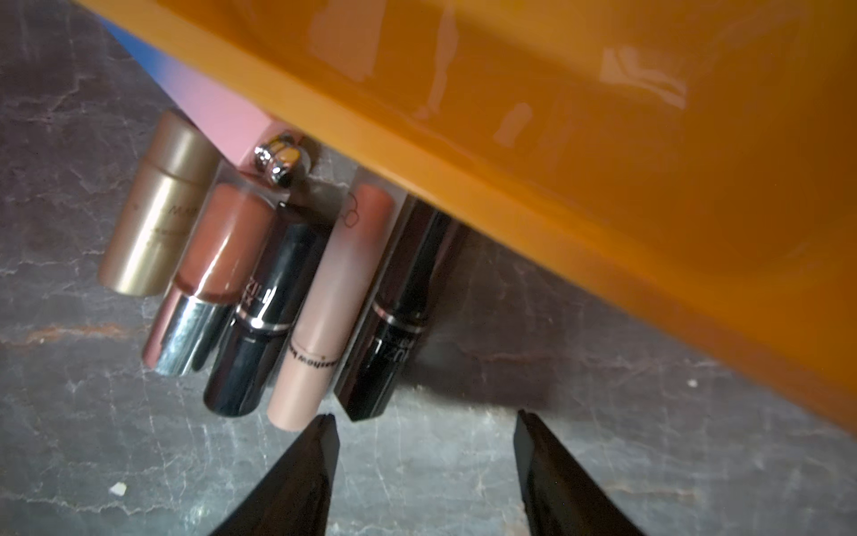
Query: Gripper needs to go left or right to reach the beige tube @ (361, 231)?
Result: left
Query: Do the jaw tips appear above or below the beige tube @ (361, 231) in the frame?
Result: below
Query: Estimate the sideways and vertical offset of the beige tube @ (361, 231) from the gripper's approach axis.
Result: left by 2.1 cm, then up by 5.2 cm
